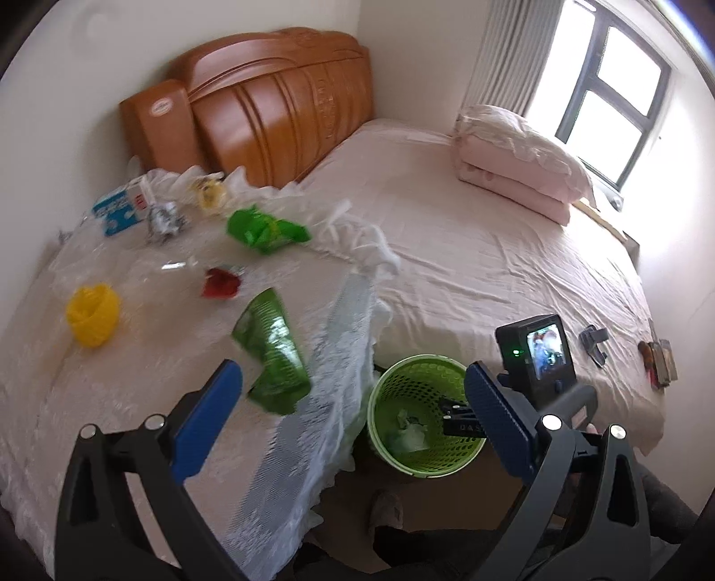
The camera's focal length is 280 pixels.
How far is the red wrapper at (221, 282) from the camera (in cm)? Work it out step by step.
Actual size ≈ 3.1 cm
Edges: (219, 299), (224, 269)
Size in the image = √((224 − 219)² + (299 − 269)²) = 30 px
Distance = focal length × actual size ÷ size in the image = 280 × 3.1 ÷ 30 = 28.9 cm
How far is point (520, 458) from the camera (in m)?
0.062
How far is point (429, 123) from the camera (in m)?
1.480
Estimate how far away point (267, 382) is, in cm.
21.0
